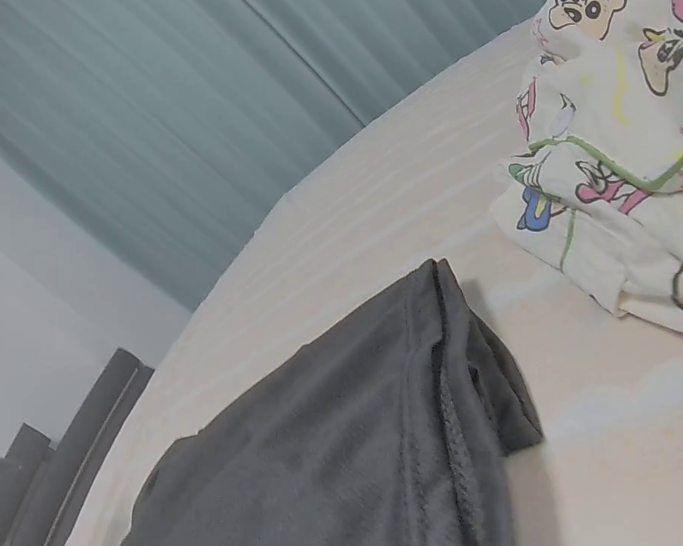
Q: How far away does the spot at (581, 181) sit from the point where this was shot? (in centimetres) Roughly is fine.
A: About 13 centimetres from the camera.
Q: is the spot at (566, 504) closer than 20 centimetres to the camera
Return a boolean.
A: true
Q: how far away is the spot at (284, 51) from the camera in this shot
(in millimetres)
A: I'd say 1516 millimetres.
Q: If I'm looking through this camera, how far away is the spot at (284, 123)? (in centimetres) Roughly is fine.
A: 170 centimetres from the camera.
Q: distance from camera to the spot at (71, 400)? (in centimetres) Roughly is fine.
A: Maybe 199 centimetres.
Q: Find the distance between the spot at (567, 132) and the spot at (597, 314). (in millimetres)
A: roughly 85 millimetres
